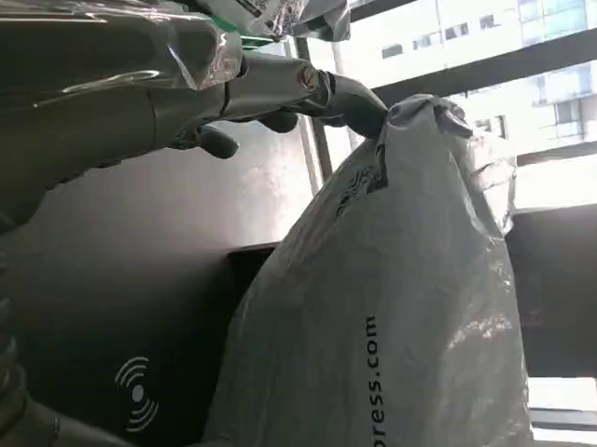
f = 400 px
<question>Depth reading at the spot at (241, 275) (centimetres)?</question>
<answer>around 44.7 centimetres</answer>
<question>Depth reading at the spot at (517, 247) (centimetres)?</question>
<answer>around 33.8 centimetres</answer>
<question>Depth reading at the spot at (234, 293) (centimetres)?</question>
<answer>around 44.7 centimetres</answer>
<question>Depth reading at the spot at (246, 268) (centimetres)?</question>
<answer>around 44.3 centimetres</answer>
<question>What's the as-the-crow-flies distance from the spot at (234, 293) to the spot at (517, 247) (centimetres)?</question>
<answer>around 28.5 centimetres</answer>
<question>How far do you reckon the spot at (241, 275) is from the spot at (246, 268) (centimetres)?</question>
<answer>around 1.1 centimetres</answer>
